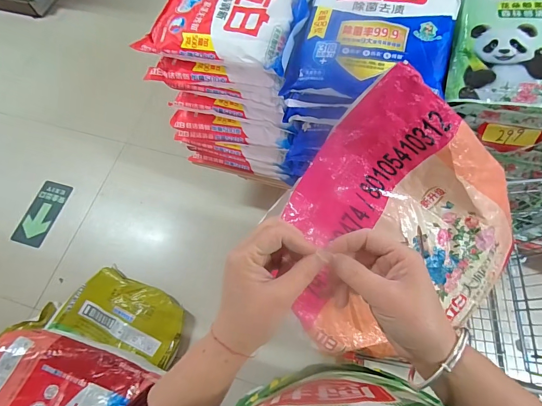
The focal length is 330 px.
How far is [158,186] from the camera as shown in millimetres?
1525

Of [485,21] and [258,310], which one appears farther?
[485,21]

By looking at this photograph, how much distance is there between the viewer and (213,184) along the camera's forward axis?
1502 millimetres

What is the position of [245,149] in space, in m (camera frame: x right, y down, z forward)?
(-0.082, -0.180, 1.107)

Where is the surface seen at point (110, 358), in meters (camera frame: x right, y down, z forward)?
(-0.528, 0.513, 1.131)

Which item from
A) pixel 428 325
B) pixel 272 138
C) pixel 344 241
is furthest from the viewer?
pixel 272 138

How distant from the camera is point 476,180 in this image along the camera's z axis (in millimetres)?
479

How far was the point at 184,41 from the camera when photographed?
2.625 feet

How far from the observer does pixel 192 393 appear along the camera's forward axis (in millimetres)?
269

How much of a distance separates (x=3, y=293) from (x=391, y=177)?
5.136 feet

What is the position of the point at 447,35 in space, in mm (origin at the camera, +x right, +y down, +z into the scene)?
(376, -358, 682)

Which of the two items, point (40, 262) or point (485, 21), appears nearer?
point (485, 21)

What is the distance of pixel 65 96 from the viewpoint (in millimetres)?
1934

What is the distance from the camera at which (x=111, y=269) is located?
1.358 meters

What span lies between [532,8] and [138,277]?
148.3cm

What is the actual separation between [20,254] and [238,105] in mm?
1185

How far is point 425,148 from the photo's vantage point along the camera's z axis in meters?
0.462

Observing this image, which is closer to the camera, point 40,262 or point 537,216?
point 537,216

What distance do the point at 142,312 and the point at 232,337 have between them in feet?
3.703

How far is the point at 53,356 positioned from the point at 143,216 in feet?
1.914

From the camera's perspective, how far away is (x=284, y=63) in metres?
0.745

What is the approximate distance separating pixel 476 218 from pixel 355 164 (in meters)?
0.214

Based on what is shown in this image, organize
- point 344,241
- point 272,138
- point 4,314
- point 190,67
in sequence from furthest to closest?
point 4,314, point 272,138, point 190,67, point 344,241
